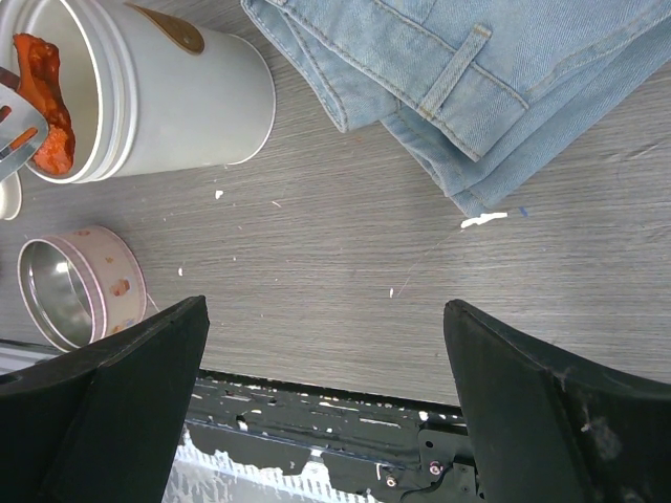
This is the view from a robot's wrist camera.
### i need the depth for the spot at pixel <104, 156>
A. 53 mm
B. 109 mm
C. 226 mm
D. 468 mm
C. 226 mm

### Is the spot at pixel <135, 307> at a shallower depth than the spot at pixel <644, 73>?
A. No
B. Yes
A. No

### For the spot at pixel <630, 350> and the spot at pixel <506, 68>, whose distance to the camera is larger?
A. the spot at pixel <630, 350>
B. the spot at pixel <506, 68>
A. the spot at pixel <630, 350>

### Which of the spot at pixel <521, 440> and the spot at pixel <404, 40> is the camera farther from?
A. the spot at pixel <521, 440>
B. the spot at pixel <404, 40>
B. the spot at pixel <404, 40>

